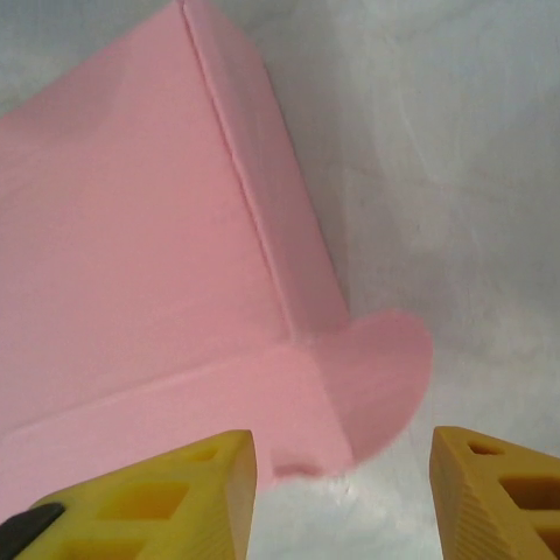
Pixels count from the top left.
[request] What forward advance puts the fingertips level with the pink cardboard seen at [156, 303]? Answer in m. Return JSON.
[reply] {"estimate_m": 0.053}
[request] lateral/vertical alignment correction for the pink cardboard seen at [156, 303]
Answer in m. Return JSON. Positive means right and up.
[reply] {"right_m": -0.055, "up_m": 0.005}
